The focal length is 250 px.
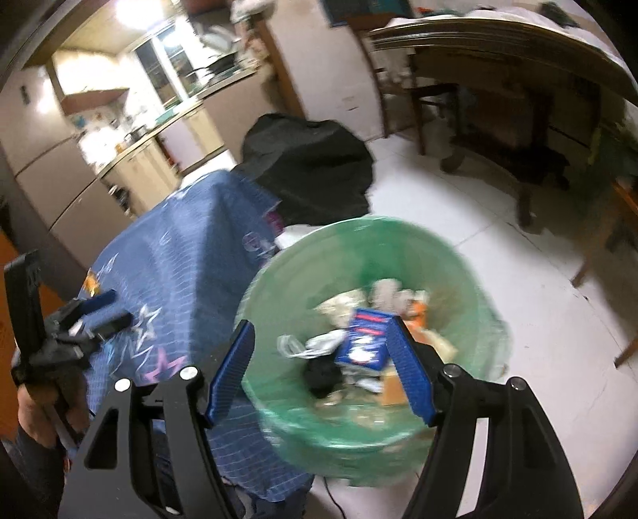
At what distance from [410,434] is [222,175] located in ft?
1.850

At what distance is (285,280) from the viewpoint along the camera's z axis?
294mm

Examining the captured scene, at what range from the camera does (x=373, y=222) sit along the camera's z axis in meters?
0.273

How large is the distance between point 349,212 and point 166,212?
772 millimetres

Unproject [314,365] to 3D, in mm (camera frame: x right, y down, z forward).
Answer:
(-9, 124, 285)

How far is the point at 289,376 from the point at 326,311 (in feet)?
0.343

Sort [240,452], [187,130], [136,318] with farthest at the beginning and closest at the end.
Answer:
[187,130] > [136,318] > [240,452]

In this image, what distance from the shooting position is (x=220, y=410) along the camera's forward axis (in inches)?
2.57

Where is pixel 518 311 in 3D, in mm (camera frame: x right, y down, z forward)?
(596, 141, 551)

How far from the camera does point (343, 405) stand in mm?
257

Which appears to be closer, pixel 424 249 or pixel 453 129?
pixel 424 249

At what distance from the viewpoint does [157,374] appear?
0.644 ft

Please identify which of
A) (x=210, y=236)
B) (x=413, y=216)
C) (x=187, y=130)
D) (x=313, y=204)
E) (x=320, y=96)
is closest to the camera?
(x=210, y=236)

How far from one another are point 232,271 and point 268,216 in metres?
0.352

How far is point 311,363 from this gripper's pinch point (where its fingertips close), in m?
0.180

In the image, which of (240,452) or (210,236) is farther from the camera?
(210,236)

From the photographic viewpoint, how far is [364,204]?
42.02 inches

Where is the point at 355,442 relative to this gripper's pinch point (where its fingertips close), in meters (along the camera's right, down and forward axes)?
(0.022, 0.085, 0.005)

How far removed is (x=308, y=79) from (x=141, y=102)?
9.625 feet

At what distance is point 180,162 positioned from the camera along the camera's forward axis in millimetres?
2682

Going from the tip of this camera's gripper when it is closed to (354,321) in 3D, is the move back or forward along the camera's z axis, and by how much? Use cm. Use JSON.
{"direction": "forward", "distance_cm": 15.0}

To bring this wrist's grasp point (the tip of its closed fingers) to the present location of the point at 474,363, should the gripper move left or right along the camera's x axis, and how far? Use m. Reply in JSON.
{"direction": "right", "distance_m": 0.112}

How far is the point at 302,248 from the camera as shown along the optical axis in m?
0.294

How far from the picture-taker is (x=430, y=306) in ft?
0.899

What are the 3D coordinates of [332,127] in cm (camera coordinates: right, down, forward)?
(5.9, -75.0, 118.2)

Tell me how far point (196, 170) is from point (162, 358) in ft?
10.547
